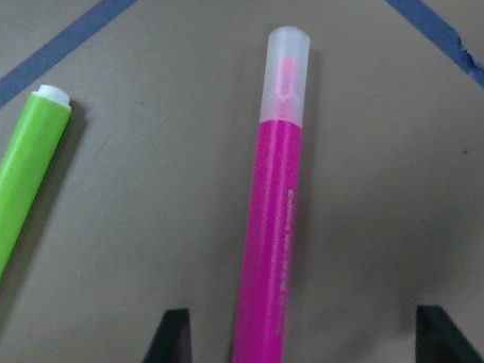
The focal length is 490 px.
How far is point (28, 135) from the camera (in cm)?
17.3
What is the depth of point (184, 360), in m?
0.142
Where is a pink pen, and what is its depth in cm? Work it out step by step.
Pixel: (264, 286)
Edges: (248, 215), (294, 219)
Size in the image = √((294 - 248)² + (219 - 215)²) = 46 px
Real size ≈ 1.5 cm
Distance from the camera = focal length · real size / size in the image = 490 · 1.5 / 46 = 16.0 cm
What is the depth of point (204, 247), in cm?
17.2
